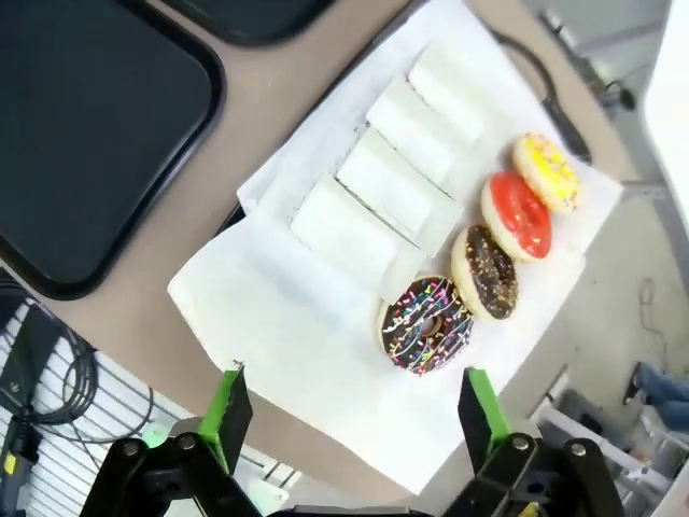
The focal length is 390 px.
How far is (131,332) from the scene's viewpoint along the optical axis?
309 mm

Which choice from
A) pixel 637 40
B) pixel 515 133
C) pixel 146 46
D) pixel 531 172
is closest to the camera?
pixel 146 46

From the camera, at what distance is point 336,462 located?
1.247 feet

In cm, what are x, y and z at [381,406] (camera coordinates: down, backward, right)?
(14.3, -37.9, 3.7)

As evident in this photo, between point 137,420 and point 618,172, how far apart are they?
0.761 metres

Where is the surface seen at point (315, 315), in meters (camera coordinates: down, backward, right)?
(0.044, -0.347, -0.026)

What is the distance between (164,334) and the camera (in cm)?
31.8

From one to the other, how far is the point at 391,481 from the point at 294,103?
41.1 centimetres

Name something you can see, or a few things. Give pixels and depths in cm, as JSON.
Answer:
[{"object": "red-iced donut", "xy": [517, 213], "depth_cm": 33.3}, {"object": "sprinkled chocolate donut", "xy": [425, 322], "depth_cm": 34.0}, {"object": "yellow-sprinkled donut", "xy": [546, 170], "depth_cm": 33.4}]

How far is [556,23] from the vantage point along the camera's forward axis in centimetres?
123.9

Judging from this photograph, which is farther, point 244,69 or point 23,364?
point 23,364

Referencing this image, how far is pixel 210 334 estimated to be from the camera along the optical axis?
11.59 inches

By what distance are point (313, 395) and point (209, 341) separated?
120 mm

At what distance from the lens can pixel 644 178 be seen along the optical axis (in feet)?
1.616

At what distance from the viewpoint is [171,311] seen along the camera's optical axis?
31.8 centimetres

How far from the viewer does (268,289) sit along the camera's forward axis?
331 millimetres

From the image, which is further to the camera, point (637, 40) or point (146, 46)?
point (637, 40)

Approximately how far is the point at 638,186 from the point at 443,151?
402mm
